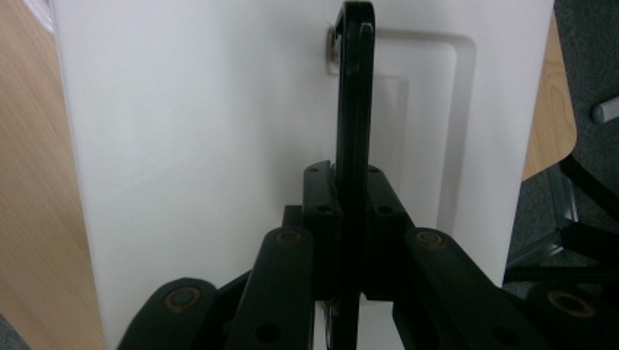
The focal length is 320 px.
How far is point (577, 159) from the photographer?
115.1 cm

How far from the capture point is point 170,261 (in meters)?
0.184

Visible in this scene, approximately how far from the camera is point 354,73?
0.248 ft

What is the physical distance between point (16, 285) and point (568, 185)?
4.883ft

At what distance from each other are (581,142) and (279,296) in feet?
4.850

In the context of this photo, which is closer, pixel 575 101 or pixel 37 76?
pixel 37 76

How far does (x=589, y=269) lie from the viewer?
3.582 feet

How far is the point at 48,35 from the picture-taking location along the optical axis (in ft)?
0.784

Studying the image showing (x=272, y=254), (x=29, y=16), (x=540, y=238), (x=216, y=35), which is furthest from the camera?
(x=540, y=238)

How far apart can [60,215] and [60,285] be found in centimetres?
6.3

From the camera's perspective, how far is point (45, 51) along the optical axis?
0.789 feet

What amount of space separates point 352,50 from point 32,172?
0.965ft

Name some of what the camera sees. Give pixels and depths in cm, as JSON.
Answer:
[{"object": "handle", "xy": [354, 190], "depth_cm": 8.2}]

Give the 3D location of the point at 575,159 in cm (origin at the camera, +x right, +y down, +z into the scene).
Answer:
(97.8, -5.4, 115.2)

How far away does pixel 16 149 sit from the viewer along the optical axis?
9.75 inches

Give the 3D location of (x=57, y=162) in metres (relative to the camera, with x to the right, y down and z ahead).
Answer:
(-0.204, -0.010, 0.256)

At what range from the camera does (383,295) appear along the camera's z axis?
3.26 inches

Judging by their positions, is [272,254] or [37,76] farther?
[37,76]
